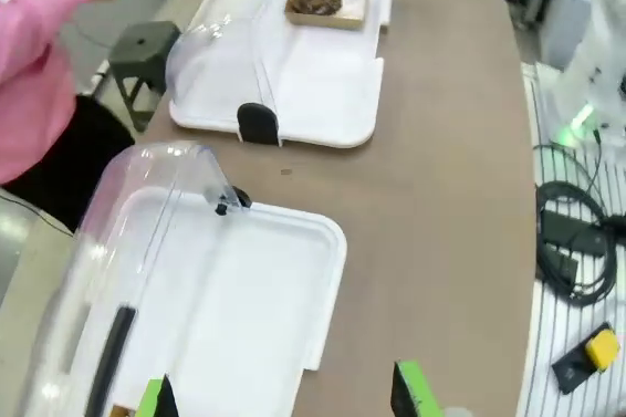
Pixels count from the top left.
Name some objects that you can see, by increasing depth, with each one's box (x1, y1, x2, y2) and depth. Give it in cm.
yellow and black switch: [552, 323, 619, 395]; 48.2 cm
coiled black cable: [536, 180, 617, 307]; 54.0 cm
green plastic stool: [108, 21, 180, 133]; 138.6 cm

